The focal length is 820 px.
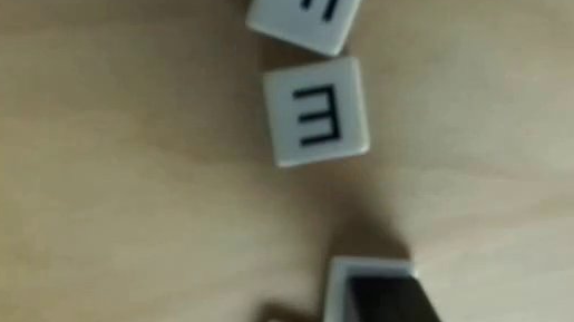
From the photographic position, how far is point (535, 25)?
0.162 metres

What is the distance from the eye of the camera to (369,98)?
0.535 ft

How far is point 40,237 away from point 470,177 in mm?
89

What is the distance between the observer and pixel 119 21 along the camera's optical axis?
0.154m

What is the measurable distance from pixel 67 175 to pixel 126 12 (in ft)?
0.112

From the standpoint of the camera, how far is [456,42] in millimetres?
161

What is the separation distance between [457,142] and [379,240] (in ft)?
0.083

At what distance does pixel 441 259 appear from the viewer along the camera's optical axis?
0.571ft

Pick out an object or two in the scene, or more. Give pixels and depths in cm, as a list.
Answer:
- white tile (337, 299): 17.4 cm

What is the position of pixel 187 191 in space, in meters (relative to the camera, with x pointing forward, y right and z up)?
(0.165, -0.020, -0.006)

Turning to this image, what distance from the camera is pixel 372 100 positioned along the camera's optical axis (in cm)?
16.3

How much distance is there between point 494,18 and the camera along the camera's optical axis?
0.528ft

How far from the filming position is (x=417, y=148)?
0.167m

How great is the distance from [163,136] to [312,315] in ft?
0.166

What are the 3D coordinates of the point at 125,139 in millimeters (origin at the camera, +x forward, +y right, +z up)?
(161, -32, 4)
